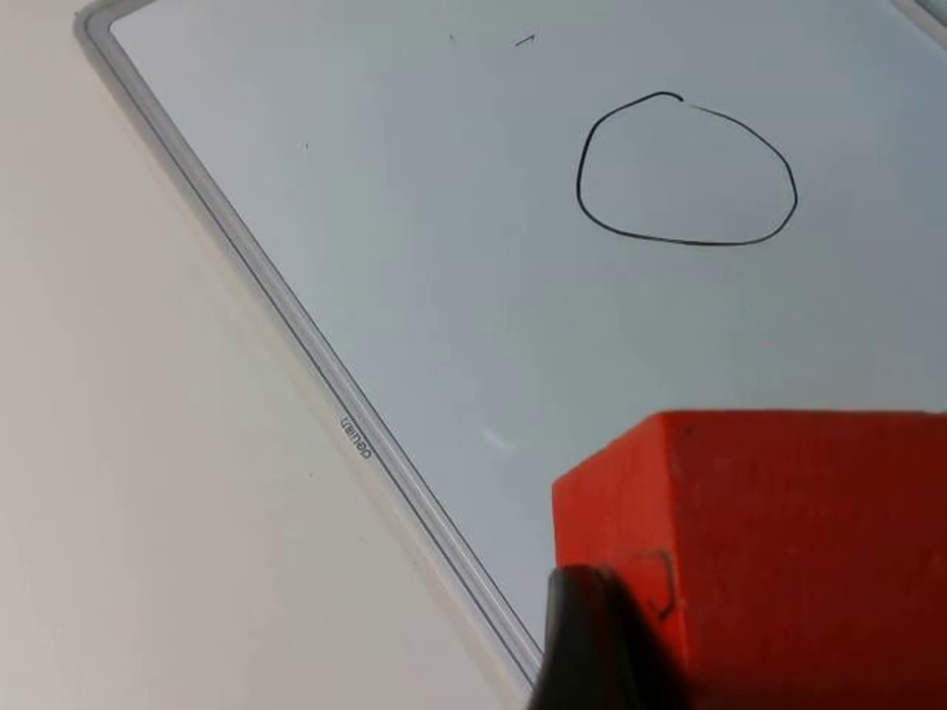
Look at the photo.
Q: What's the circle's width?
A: 4.2 inches
